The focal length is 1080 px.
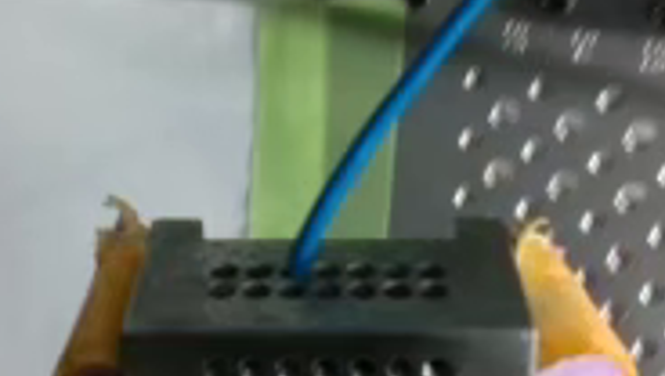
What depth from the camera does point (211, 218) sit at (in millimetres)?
387

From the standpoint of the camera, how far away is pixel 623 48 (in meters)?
0.313

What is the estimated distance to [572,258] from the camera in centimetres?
34.2

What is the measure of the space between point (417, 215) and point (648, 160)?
7.6 cm

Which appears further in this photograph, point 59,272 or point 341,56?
point 59,272

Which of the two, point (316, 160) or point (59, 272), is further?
point (59, 272)

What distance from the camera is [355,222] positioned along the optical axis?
0.367 meters

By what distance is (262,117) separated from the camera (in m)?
0.364

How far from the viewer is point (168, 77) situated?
0.372 metres

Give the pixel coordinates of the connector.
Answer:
[323, 294]

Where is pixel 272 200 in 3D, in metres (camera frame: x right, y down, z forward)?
(-0.021, 0.004, 0.375)

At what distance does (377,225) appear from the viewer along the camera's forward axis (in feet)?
1.195

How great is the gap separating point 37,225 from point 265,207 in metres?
0.100

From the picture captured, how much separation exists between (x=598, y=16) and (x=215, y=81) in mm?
130

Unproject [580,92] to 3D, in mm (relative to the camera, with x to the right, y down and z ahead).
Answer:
(73, -28, 322)

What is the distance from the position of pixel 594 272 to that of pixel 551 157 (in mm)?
40

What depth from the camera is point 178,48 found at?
14.44 inches
